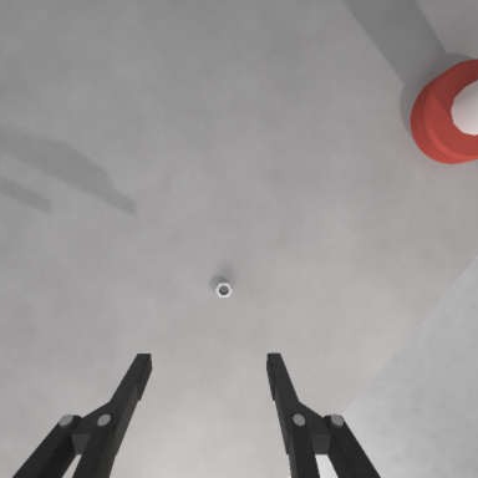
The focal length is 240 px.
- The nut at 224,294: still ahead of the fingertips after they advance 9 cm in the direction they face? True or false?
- True.
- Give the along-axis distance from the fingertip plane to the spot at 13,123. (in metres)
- 0.158 m.
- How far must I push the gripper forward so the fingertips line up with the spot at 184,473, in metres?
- 0.085 m.
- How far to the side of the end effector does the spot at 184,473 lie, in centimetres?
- Left 3.9 cm.
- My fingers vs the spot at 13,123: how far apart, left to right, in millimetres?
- Left 213 mm.
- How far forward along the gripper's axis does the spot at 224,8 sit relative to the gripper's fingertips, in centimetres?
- 17.1 cm.
